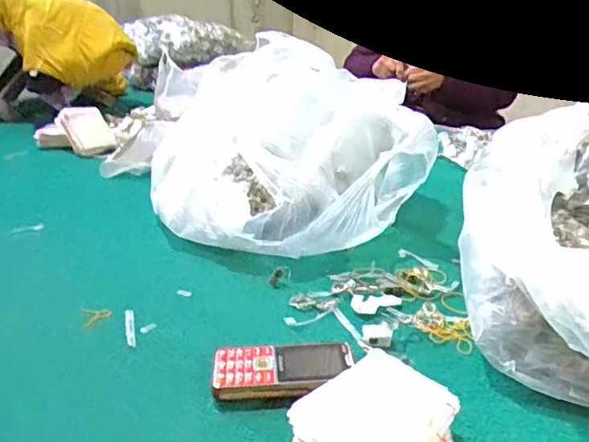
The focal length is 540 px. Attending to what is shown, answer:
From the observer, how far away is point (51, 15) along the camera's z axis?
1229 millimetres

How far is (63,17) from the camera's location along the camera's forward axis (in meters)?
1.260

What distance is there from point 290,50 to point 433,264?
0.399 metres

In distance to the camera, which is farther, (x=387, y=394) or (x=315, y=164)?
(x=315, y=164)

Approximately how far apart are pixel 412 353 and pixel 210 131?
0.478 m

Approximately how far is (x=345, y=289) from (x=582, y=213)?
26.2 cm

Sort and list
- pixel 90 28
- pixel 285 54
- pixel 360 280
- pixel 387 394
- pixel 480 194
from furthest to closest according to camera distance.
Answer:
1. pixel 90 28
2. pixel 285 54
3. pixel 360 280
4. pixel 480 194
5. pixel 387 394

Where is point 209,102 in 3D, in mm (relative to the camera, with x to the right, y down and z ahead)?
(-128, -177, 814)

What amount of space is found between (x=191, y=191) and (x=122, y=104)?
2.421 feet

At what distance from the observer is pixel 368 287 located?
612 mm

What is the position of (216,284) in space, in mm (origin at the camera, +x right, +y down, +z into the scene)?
(-93, 75, 643)

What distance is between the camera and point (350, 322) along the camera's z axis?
563 millimetres

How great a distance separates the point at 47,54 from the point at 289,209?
0.880 m

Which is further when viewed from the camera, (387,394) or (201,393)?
(201,393)

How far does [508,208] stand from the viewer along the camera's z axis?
1.644 ft

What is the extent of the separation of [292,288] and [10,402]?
0.305m

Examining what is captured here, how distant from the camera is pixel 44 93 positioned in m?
1.359

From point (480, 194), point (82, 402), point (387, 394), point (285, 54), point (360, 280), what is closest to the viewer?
point (387, 394)

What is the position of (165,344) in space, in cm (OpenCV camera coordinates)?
(-12.8, 12.2, 53.9)

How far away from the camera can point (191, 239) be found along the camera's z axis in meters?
0.725

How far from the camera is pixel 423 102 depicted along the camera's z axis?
1.439 meters

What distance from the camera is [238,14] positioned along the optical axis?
2.613 meters
